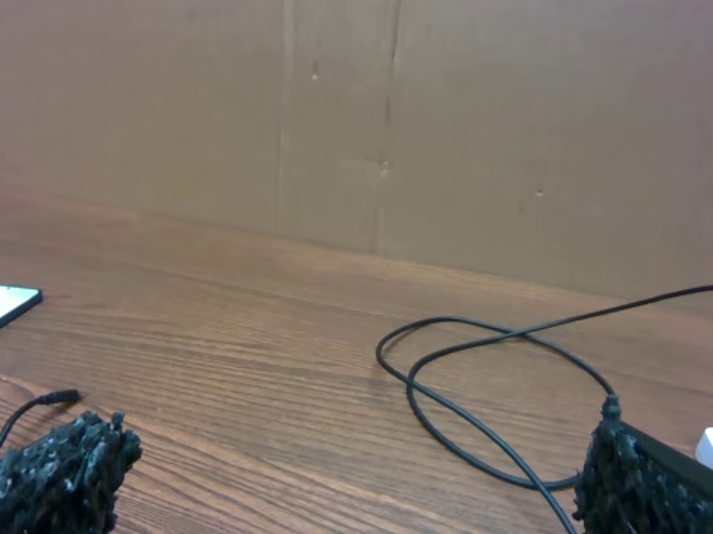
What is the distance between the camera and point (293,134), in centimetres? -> 64.2 cm
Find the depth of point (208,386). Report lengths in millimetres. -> 394 mm
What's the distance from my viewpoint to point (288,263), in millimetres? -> 617 mm
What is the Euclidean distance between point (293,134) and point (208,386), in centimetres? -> 37.2 cm
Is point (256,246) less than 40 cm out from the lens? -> no
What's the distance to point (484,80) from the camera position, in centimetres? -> 54.8 cm
